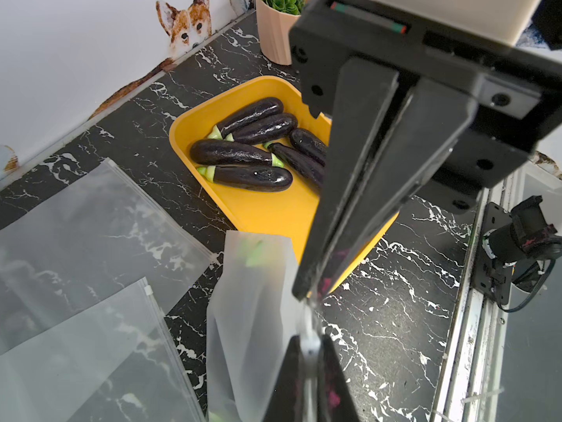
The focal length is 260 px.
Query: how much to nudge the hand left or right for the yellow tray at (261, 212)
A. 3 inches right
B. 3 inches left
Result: B
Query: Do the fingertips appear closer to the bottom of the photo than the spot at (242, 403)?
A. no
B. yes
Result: A
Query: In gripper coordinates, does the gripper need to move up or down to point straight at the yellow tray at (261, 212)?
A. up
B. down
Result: B
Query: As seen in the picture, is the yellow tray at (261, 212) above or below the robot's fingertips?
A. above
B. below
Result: A
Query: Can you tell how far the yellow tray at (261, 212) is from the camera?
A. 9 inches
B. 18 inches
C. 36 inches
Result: B
